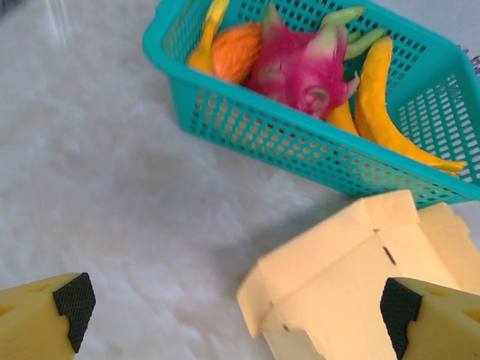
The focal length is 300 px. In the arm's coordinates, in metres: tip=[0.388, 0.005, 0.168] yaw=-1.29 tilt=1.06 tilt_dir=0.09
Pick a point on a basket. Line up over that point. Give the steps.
Basket: pixel (432, 88)
Where the gripper would land: (169, 336)
Gap right in the image ≈ 0.300 m
Gap up in the image ≈ 0.299 m
Image right, in the arm's axes = (cos(yaw), sin(yaw)) = (cos(-1.29), sin(-1.29)) = (0.277, -0.961)
Image up, in the arm's axes = (-sin(yaw), cos(yaw)) = (0.961, 0.277)
Move = gap right × image right + gap up × image up = 0.300 × (0.277, -0.961) + 0.299 × (0.961, 0.277) = (0.370, -0.205) m
Goal = tip + move = (0.388, 0.005) + (0.370, -0.205) = (0.758, -0.200) m
Length of the move = √(0.370² + (-0.205)²) = 0.423 m
Lined up to begin with (within 0.02 m)? 0.423 ≥ 0.02, so no
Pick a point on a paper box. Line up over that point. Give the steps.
Paper box: pixel (310, 294)
Where the gripper would land: (169, 336)
Gap right in the image ≈ 0.117 m
Gap up in the image ≈ 0.036 m
Image right, in the arm's axes = (cos(yaw), sin(yaw)) = (cos(-1.29), sin(-1.29)) = (0.277, -0.961)
Image up, in the arm's axes = (-sin(yaw), cos(yaw)) = (0.961, 0.277)
Move = gap right × image right + gap up × image up = 0.117 × (0.277, -0.961) + 0.036 × (0.961, 0.277) = (0.067, -0.102) m
Goal = tip + move = (0.388, 0.005) + (0.067, -0.102) = (0.455, -0.097) m
Length of the move = √(0.067² + (-0.102)²) = 0.122 m
Lined up to begin with (within 0.02 m)? 0.122 ≥ 0.02, so no
